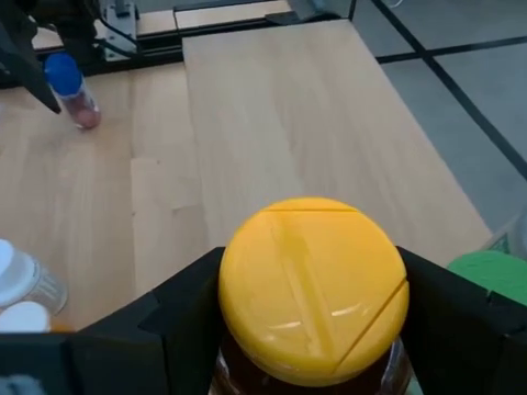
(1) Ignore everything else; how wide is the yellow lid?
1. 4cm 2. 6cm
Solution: 1.
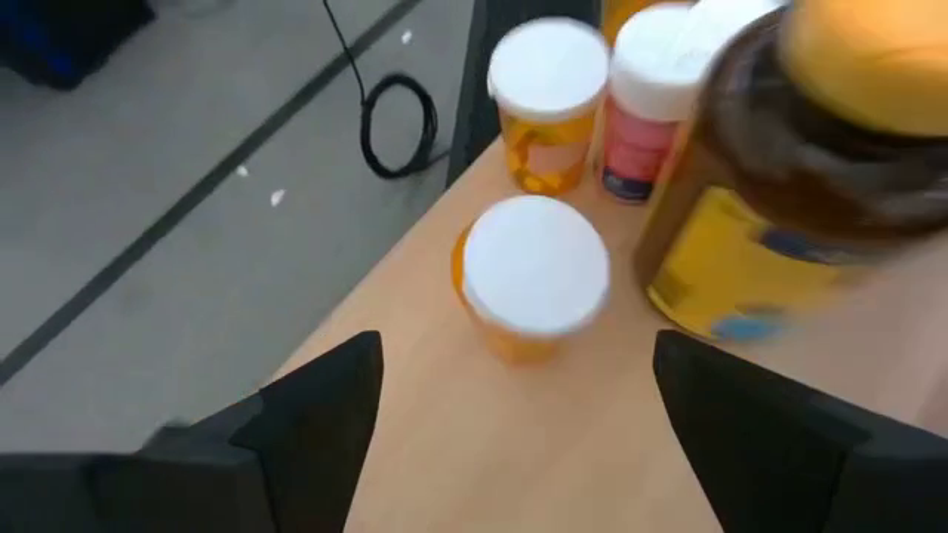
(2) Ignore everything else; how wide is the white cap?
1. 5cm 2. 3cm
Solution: 1.
